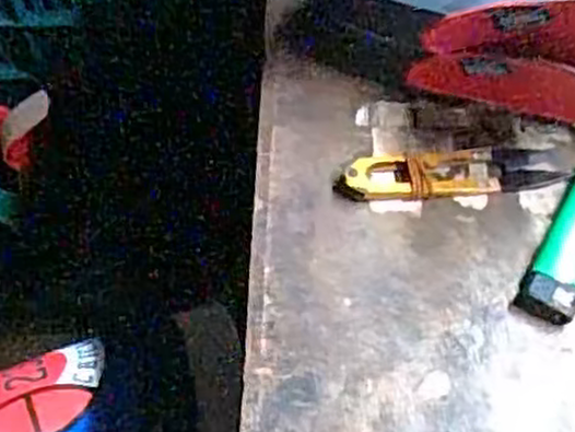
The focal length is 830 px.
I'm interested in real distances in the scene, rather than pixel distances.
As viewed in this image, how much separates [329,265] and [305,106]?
3.41 inches

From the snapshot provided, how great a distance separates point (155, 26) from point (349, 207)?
536mm

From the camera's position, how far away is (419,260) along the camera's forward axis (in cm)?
35.4

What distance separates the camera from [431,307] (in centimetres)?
34.3

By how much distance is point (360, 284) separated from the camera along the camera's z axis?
1.137ft

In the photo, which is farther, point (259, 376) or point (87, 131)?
point (87, 131)

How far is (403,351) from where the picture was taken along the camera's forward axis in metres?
0.332

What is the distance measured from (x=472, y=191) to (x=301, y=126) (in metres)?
0.085

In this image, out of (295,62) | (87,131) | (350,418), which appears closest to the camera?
(350,418)

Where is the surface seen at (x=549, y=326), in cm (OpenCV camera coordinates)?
(10.8, 4.5, 33.8)

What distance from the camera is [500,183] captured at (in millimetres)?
371

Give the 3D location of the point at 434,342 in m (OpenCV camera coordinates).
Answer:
(0.060, 0.051, 0.334)

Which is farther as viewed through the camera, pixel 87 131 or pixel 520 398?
pixel 87 131

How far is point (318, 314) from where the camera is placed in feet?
1.114

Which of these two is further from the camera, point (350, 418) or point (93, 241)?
point (93, 241)

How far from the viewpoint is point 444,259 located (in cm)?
35.4

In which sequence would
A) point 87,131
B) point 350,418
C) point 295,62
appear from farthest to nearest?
point 87,131
point 295,62
point 350,418

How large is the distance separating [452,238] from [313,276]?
6.4cm

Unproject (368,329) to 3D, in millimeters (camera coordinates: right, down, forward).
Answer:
(33, 46, 337)

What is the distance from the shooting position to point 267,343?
332 millimetres

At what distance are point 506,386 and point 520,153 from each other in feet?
0.369

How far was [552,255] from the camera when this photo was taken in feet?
1.138

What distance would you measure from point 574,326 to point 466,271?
1.93 inches
